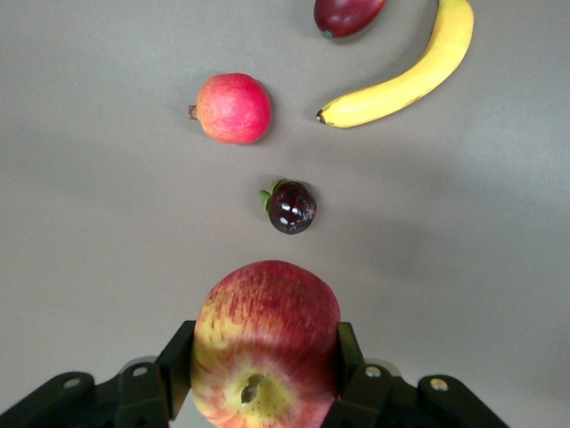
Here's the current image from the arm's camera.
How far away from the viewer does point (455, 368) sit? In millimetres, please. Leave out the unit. 501
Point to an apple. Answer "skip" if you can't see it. (265, 343)
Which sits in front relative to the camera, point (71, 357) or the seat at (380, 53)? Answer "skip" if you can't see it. skip
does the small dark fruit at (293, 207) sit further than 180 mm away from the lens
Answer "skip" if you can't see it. Yep.
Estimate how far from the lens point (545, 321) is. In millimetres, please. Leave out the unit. 470
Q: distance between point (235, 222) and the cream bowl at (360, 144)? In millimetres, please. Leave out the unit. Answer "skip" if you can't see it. skip
